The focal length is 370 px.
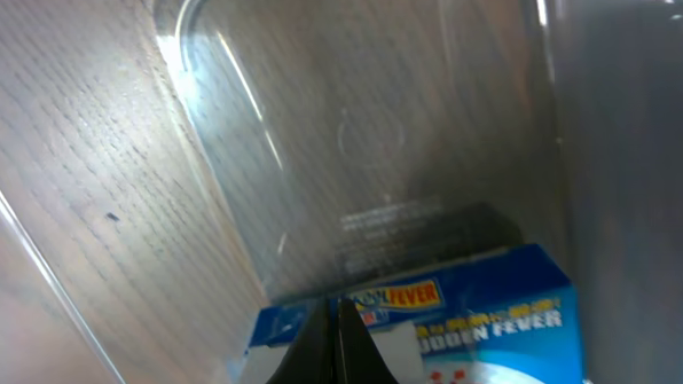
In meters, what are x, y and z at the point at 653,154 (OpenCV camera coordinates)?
(0.101, -0.012, 0.123)

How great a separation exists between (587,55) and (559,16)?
15 millimetres

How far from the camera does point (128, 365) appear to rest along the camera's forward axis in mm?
157

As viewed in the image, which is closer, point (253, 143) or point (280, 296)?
point (253, 143)

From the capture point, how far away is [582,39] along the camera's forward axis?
0.110m

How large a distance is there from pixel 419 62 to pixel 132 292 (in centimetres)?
13.6

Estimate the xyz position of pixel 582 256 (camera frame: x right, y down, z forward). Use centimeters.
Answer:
(8.7, 2.3, 13.6)

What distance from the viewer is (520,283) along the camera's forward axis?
0.353ft

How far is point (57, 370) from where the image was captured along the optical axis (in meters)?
0.159

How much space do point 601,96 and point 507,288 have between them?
2.61 inches

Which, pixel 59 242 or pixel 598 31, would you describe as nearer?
pixel 598 31

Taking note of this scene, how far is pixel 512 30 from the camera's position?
10.9 centimetres

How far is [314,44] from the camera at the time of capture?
4.35 inches

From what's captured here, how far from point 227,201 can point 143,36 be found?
0.057 meters

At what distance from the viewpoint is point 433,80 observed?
11.4 cm

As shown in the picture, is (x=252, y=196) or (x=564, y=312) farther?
(x=252, y=196)

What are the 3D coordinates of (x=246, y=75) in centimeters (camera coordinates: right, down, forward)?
(-2.9, -3.6, 11.4)

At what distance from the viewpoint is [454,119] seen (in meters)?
0.119

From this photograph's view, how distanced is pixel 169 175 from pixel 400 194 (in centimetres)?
8.0

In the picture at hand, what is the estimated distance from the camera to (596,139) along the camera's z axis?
121 millimetres

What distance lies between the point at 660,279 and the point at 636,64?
81 millimetres
